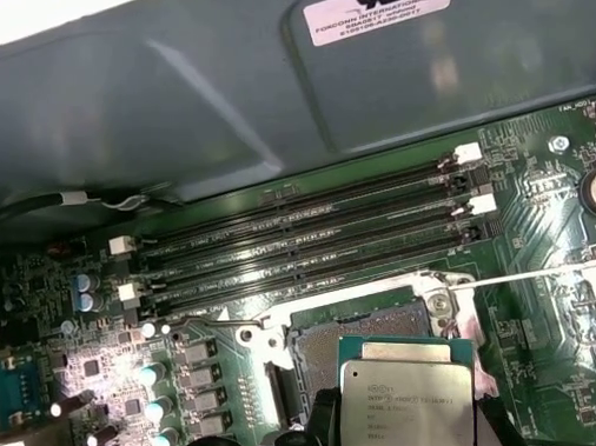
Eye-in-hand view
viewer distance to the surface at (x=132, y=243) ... 20 cm.
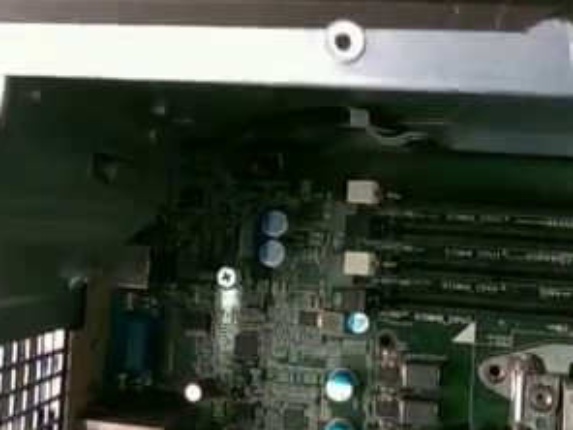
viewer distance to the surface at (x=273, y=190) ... 24 cm.
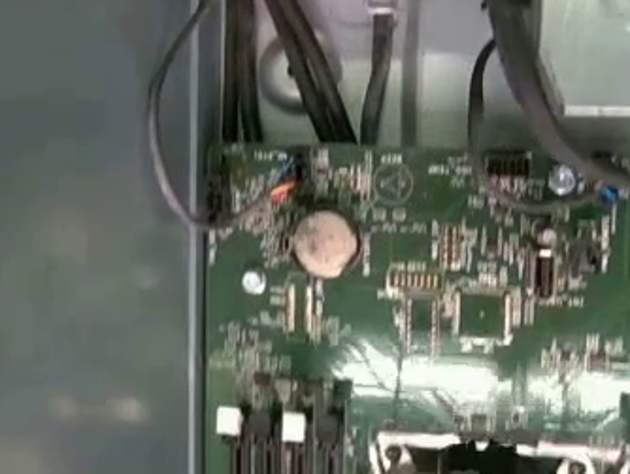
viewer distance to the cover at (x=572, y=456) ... 23 cm.
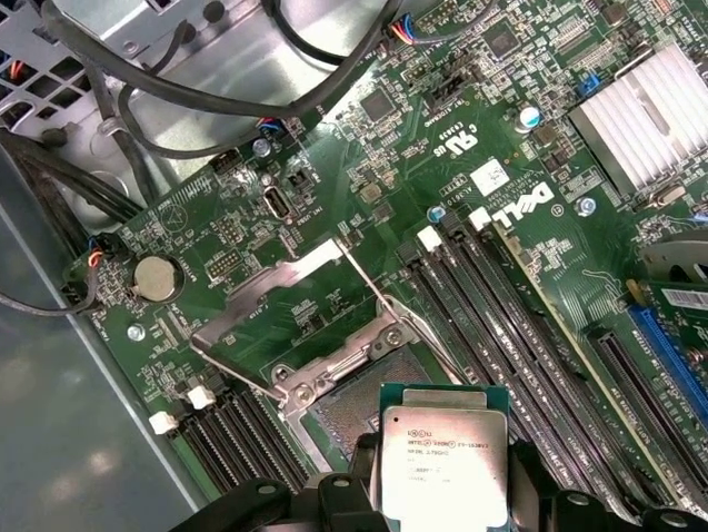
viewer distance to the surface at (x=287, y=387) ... 18 cm.
